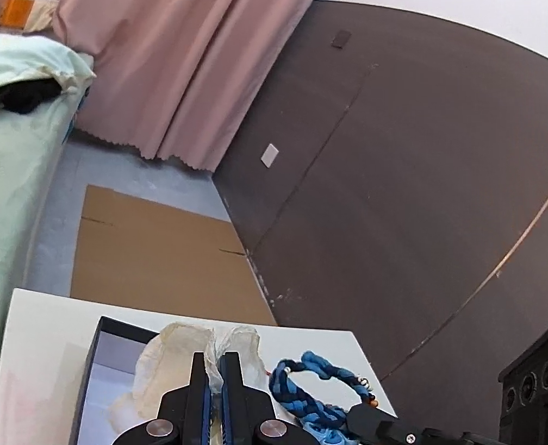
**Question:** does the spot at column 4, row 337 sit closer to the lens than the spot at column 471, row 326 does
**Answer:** yep

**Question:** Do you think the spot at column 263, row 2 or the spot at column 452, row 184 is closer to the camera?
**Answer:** the spot at column 452, row 184

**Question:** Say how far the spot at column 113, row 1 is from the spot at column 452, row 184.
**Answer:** 139.1 cm

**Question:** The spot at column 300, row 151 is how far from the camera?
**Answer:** 130.4 cm

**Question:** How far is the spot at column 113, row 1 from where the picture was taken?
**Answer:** 106.5 cm

